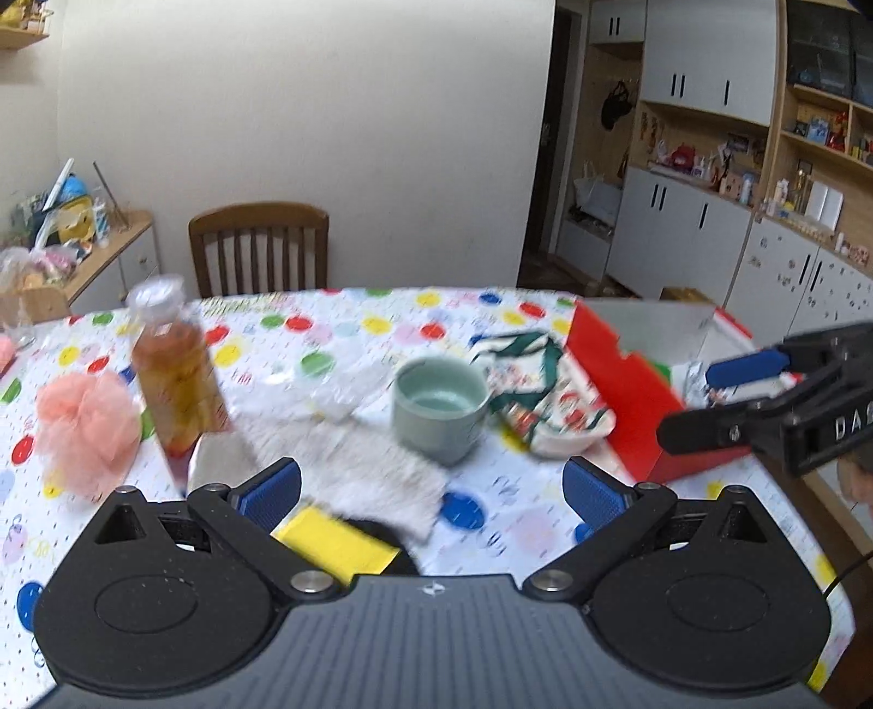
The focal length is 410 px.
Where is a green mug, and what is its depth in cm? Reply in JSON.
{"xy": [441, 395], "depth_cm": 40.8}
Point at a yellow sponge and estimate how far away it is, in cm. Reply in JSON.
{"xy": [328, 542], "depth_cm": 26.4}
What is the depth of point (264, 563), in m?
0.062
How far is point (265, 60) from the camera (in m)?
0.860
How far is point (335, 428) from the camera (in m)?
0.367
